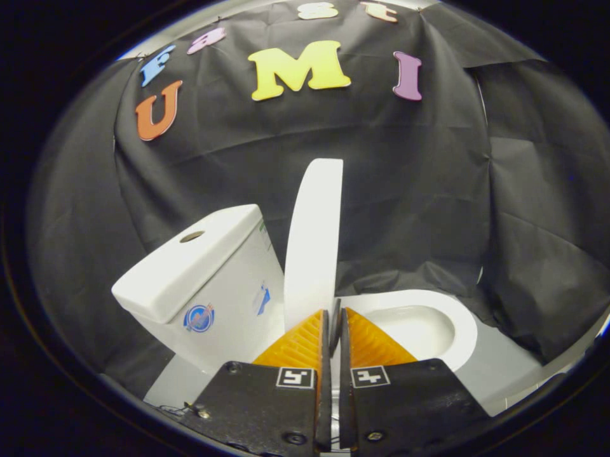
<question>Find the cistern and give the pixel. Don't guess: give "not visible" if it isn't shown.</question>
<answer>(x=208, y=279)</answer>
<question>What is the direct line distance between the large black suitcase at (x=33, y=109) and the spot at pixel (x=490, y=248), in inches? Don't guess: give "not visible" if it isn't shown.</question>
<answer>not visible</answer>
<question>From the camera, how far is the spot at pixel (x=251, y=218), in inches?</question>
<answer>16.7 in</answer>
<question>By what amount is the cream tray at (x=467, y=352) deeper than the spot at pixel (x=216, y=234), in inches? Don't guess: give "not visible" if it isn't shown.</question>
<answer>not visible</answer>
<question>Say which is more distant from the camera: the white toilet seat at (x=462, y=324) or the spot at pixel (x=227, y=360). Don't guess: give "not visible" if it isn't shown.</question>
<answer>The white toilet seat at (x=462, y=324)</answer>
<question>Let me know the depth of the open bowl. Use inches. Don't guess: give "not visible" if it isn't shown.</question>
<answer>18.0 in</answer>
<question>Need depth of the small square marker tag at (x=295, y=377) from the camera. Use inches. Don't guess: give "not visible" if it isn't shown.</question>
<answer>2.4 in</answer>
